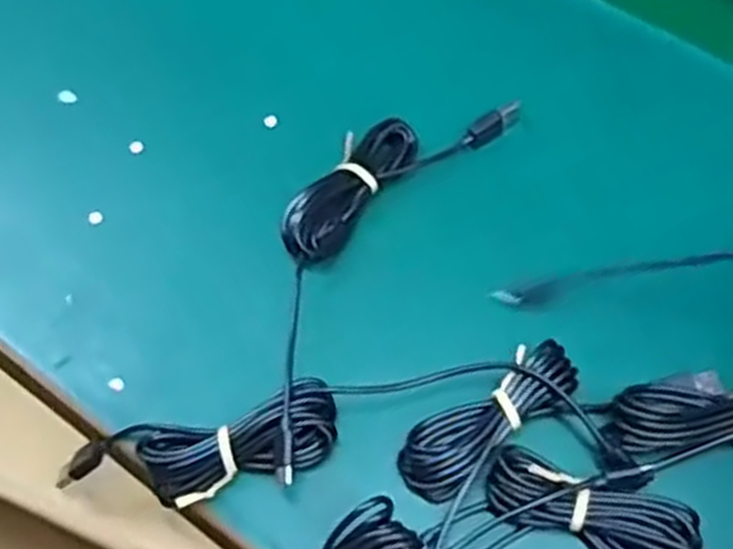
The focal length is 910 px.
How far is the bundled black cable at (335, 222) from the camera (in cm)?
44.2
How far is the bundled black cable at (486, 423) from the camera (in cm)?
39.8
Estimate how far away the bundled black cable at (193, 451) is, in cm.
41.1
